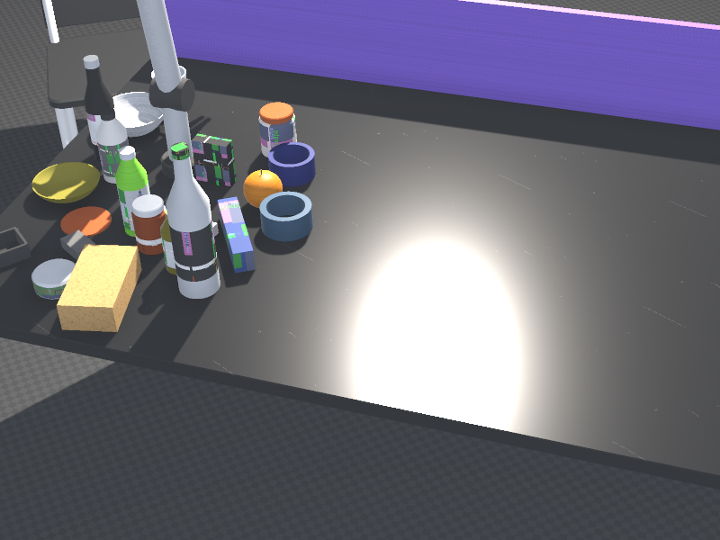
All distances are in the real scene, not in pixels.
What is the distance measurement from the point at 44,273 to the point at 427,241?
716mm

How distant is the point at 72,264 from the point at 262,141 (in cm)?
52.0

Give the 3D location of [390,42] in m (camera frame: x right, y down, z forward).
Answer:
(0.068, -0.512, 2.765)

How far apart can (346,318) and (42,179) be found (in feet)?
2.527

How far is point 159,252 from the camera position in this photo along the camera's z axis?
2.337 metres

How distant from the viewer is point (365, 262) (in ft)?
7.566

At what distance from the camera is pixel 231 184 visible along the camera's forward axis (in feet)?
8.260

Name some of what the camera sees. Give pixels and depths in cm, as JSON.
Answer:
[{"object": "box", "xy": [236, 235], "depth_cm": 231.1}, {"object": "bowl", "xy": [137, 113], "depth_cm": 275.0}]

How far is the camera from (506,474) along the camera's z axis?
303.5 cm

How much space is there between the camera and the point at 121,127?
8.192ft

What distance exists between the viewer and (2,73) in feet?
15.635

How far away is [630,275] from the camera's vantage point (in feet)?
7.375

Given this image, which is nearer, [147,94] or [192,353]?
[192,353]

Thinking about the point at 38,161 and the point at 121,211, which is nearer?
the point at 121,211

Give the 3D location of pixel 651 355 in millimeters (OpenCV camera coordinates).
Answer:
(492, 145, 2075)

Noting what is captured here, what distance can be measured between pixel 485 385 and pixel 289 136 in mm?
795

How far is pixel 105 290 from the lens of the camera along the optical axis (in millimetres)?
2173

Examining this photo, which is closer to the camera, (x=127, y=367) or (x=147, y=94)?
(x=147, y=94)
